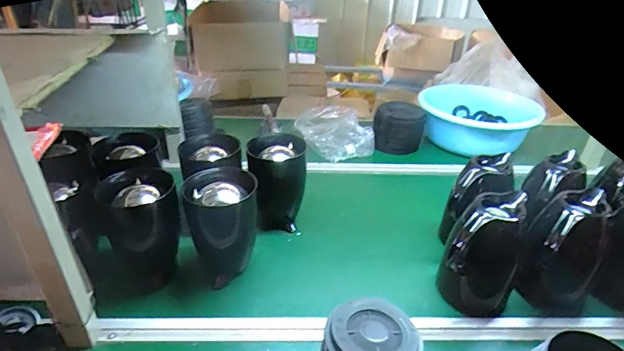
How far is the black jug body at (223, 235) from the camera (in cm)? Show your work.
Edges: (218, 167), (218, 289)
Real size ≈ 23.2 cm
Size in the image = 289 − 167 = 122 px
Focal length ≈ 390 px
Depth = focal length × real size / size in the image = 390 × 23.2 / 122 = 74.2 cm
